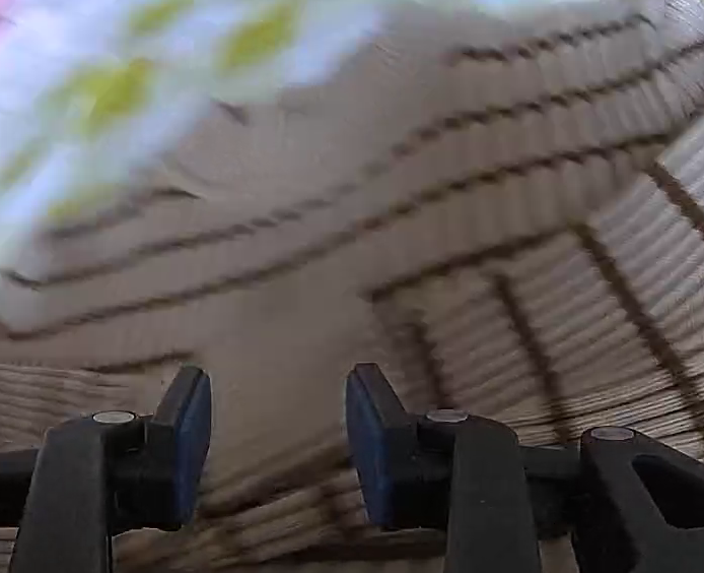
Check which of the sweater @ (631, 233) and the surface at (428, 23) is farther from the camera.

the surface at (428, 23)

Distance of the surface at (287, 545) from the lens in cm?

19.1 centimetres

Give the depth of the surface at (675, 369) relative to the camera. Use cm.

16.3 centimetres

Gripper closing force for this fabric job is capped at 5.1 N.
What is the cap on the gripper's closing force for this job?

The closing force is capped at 5.1 N.

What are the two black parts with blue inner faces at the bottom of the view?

The gripper's jaws

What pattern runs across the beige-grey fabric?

It has thin dark brown lines running across it, some of them wavy.

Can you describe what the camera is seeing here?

A gripper's two open jaws are held over rumpled, ribbed-looking fabric in a light greyish beige. Another soft, blurry item in white and yellow-green lies at the upper left.

